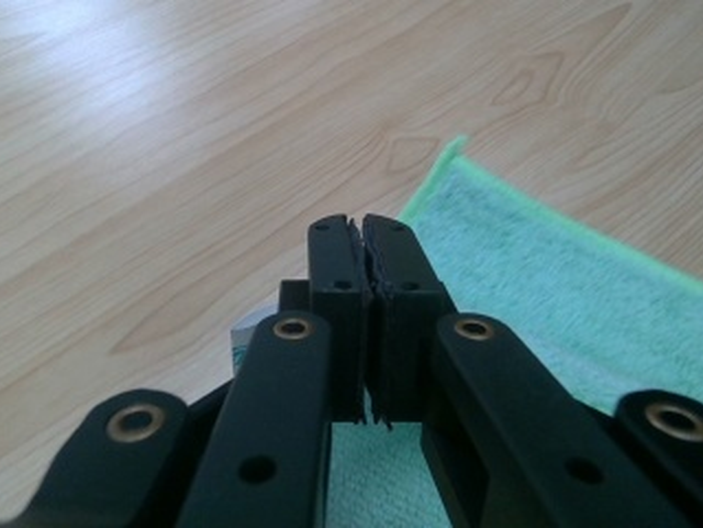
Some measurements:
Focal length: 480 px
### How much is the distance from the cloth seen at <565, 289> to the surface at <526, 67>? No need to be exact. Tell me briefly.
Close to 13 cm.

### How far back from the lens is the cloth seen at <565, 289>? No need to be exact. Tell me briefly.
18 cm, roughly.

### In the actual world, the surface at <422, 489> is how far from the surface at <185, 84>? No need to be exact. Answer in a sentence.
That's roughly 19 cm.

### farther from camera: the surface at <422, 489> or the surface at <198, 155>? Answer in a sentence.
The surface at <198, 155> is farther.

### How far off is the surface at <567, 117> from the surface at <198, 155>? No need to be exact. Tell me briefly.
Just about 17 cm.

